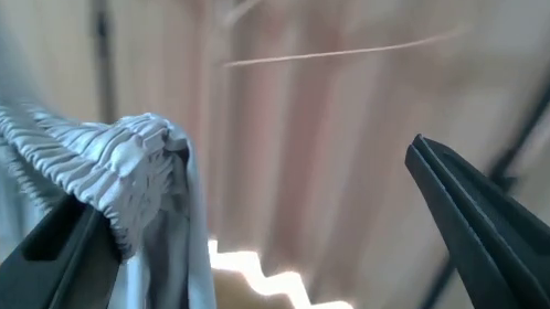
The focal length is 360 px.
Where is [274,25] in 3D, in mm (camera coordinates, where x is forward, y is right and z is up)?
(763, -2, 273)

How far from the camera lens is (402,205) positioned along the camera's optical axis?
872 mm

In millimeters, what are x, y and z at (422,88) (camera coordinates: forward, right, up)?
(722, 289, 129)

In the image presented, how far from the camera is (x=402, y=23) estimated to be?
2.227ft

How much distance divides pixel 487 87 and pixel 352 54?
254 millimetres

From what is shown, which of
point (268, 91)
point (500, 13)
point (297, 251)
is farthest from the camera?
point (297, 251)

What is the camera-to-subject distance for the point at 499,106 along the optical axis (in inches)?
27.29

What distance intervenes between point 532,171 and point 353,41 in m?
0.445

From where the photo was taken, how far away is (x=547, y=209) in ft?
2.532

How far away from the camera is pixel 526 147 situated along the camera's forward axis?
721mm

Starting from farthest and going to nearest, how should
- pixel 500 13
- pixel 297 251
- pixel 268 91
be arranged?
pixel 297 251 > pixel 268 91 > pixel 500 13

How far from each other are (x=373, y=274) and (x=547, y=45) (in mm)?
680

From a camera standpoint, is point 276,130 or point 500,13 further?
point 276,130

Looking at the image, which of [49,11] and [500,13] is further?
[49,11]

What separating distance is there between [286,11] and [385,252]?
2.150 feet

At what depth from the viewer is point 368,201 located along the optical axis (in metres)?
0.899

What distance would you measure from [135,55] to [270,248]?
0.685 m

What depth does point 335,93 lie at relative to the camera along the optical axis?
31.27 inches

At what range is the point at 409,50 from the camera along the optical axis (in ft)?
2.287

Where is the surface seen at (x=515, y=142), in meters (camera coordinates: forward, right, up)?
(0.716, 0.464, 0.022)

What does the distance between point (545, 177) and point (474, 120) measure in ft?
0.625

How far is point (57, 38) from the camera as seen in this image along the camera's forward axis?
0.986 metres

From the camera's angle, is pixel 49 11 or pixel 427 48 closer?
pixel 427 48
